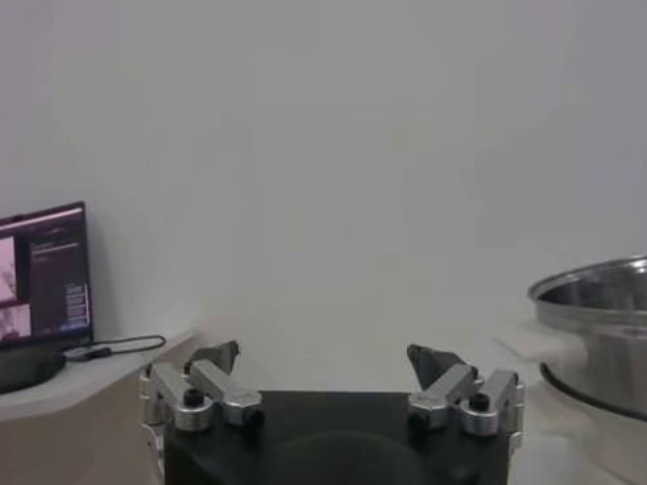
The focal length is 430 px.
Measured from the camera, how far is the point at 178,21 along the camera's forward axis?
0.776 meters

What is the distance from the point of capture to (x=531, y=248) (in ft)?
2.236

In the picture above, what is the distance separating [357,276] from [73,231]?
1.705ft

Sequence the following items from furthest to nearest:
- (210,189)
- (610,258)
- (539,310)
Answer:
(210,189), (610,258), (539,310)

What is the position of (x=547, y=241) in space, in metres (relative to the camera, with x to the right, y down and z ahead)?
(0.345, -0.001, 0.677)

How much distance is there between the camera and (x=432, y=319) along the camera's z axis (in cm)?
70.5

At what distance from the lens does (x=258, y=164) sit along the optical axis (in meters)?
0.750

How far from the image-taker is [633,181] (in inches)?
25.74

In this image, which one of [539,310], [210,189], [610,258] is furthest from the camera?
[210,189]

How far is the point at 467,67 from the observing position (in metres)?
0.698

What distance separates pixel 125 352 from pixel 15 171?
49.2 cm

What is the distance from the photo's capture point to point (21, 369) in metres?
0.495

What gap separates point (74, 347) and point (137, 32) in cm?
57.1

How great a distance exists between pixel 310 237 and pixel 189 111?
0.319 metres

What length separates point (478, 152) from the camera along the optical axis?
2.279ft

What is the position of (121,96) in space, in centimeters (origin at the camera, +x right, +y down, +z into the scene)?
(-37.6, -27.1, 79.2)

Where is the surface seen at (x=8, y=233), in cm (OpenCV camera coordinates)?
(-59.4, -1.6, 79.0)

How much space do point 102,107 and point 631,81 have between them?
887 mm

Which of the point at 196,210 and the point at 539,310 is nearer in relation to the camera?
the point at 539,310

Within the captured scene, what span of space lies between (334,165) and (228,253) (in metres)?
0.238

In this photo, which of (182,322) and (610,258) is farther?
(182,322)

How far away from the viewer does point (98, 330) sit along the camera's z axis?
0.786 metres
